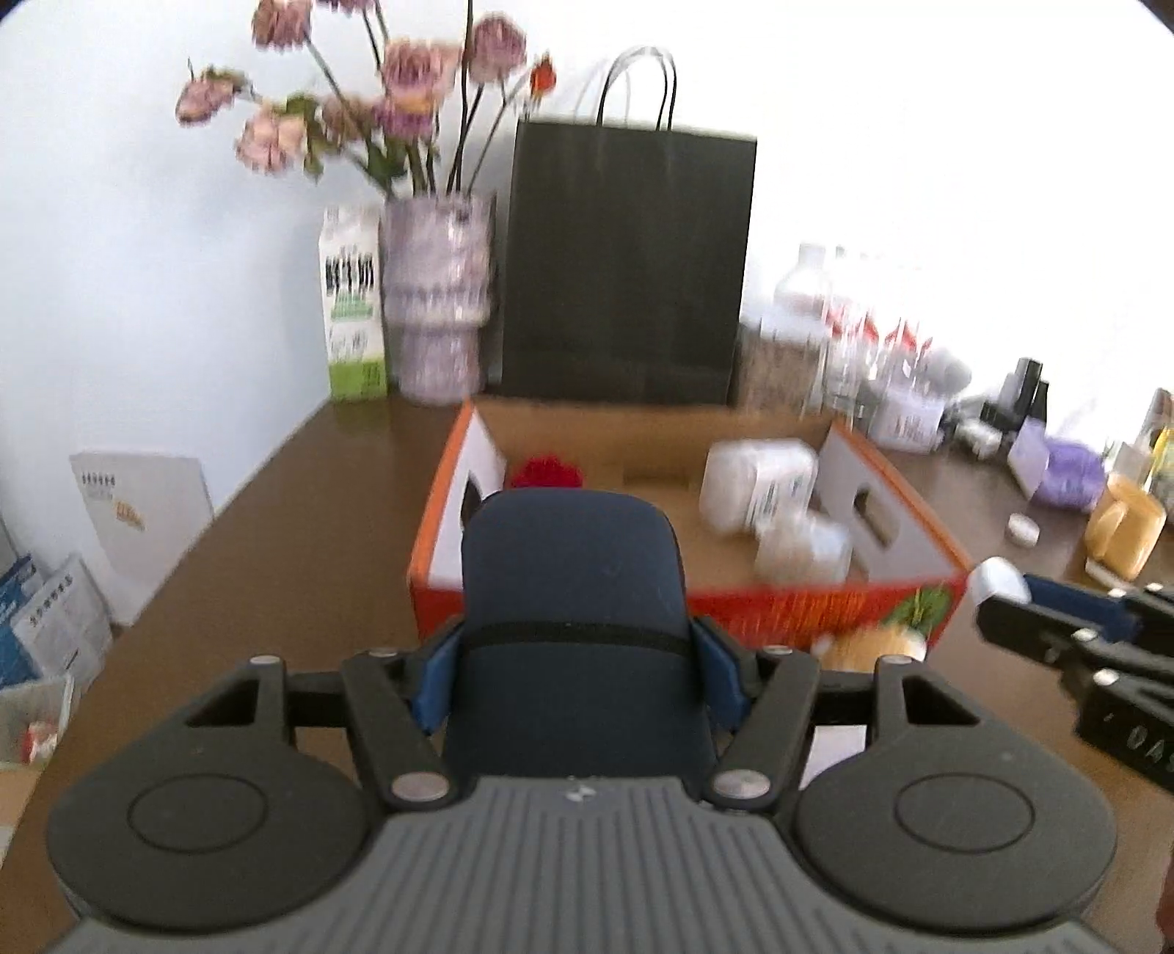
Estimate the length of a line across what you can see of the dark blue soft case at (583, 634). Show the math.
Real span ≈ 5.8 cm
Edge pixels: (458, 635), (692, 634)
Span in the image = √((692 − 458)² + (635 − 634)²) = 234 px
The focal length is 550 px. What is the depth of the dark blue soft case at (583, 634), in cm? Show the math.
Distance from the camera = focal length × real span ÷ span in the image = 550 × 5.8 ÷ 234 = 13.6 cm
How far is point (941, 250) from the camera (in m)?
0.590
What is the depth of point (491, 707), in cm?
11.1
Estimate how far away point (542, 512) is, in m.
0.159
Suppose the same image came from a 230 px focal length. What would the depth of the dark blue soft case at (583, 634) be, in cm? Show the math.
Distance from the camera = focal length × real span ÷ span in the image = 230 × 5.8 ÷ 234 = 5.7 cm
